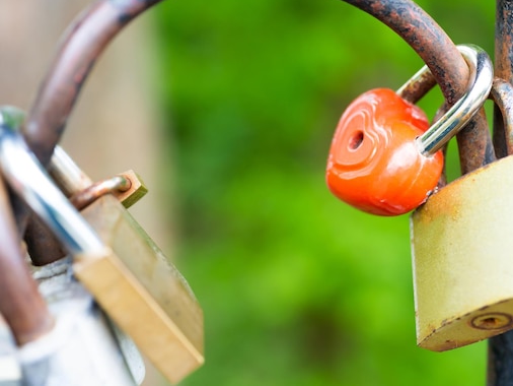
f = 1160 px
Is it the case that the red heart-shaped padlock @ <381, 155> is closer to the camera than pixel <31, 123>? (Y/N) -> N.
Q: distance between pixel <160, 320> and the red heart-shaped padlock @ <381, 155> in m? -> Somewhere around 0.081 m.
Judging from the image, how far is pixel <474, 93> from the keyhole @ <493, 321> in m? -> Roughly 0.060 m in a straight line.
From this vantage point, how far off is the brass padlock @ <490, 245> in m? -> About 0.304 m from the camera.
distance camera the keyhole @ <493, 321>
Answer in m. -> Around 0.308 m.
